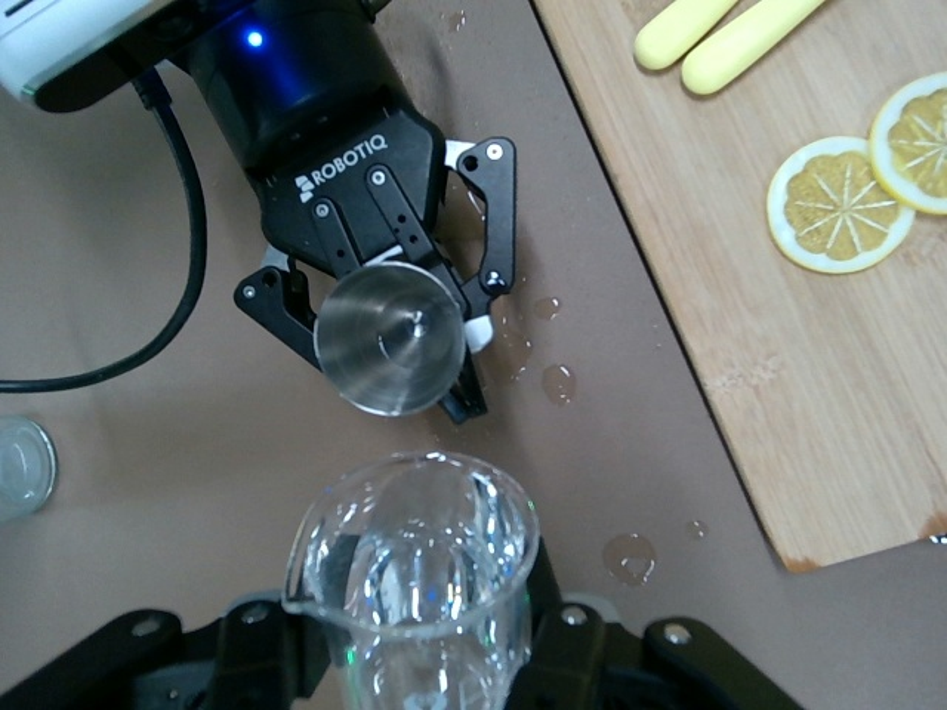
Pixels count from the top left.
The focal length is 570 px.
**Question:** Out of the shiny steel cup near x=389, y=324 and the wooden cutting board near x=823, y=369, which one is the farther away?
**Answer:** wooden cutting board

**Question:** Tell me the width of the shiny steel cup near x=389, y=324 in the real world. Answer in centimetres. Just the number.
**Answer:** 4.3

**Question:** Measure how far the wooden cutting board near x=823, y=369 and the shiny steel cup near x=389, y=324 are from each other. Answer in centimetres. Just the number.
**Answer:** 19.7

